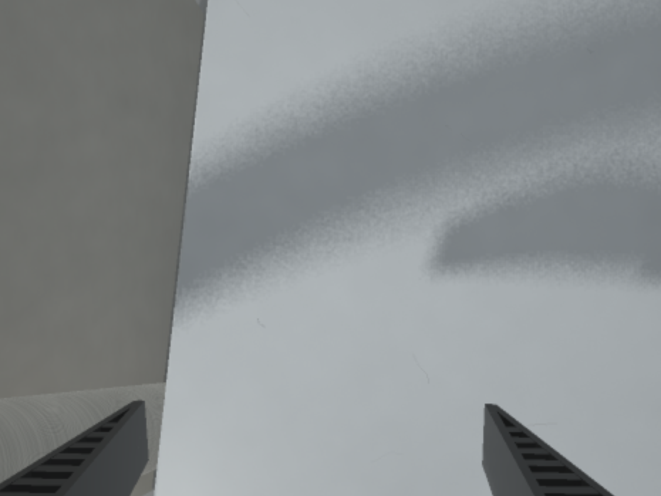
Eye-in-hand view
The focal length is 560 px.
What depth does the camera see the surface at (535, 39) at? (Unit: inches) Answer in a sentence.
The estimated depth of the surface at (535, 39) from the camera is 11.0 inches.

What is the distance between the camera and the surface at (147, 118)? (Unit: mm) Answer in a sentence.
The surface at (147, 118) has a depth from the camera of 973 millimetres.

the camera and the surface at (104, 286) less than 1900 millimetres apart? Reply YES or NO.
YES

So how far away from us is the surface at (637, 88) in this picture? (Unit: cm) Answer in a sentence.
Along the camera's viewing axis, the surface at (637, 88) is 26.8 centimetres out.

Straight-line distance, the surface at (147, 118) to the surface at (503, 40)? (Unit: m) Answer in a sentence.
As the crow flies, the surface at (147, 118) to the surface at (503, 40) is 0.812 metres.

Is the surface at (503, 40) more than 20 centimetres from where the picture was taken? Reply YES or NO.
YES

